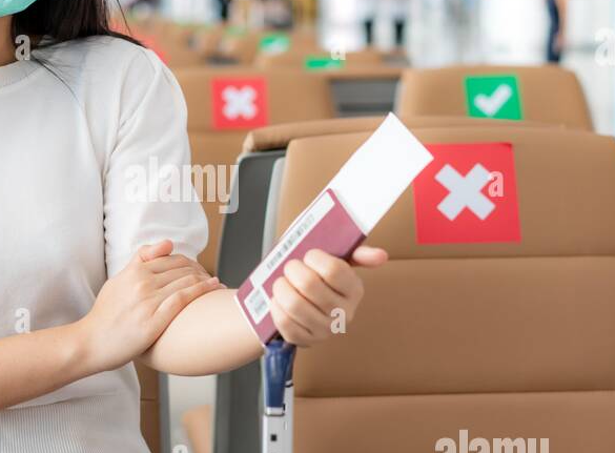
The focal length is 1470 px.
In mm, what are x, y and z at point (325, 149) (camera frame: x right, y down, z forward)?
(25, -111, 2151)

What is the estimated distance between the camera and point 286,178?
2144 millimetres

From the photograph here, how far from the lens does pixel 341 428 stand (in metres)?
2.08

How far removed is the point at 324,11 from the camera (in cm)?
4047

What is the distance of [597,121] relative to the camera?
46.2ft

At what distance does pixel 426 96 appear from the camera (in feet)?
13.7

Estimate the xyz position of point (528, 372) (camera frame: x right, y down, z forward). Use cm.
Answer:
(32, 21, 215)

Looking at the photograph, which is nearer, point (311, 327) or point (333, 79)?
point (311, 327)

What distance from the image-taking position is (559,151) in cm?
216

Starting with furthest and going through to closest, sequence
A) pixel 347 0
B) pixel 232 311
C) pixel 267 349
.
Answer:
pixel 347 0 → pixel 232 311 → pixel 267 349

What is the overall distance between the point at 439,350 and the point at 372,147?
0.97m

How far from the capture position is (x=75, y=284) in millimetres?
1754

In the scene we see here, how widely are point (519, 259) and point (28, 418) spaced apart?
0.79m

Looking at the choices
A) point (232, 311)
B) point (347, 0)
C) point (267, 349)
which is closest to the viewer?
point (267, 349)

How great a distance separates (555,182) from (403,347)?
1.07 ft

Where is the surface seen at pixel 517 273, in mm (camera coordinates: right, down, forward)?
(300, 68, 2146)

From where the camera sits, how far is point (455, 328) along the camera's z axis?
2126 millimetres

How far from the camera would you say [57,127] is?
1.77 m

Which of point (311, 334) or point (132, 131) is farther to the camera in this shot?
point (132, 131)

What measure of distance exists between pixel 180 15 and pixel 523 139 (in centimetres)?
3738

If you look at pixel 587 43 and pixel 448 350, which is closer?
pixel 448 350

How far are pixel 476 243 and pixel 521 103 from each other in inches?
78.8

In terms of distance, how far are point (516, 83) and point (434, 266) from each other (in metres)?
2.06
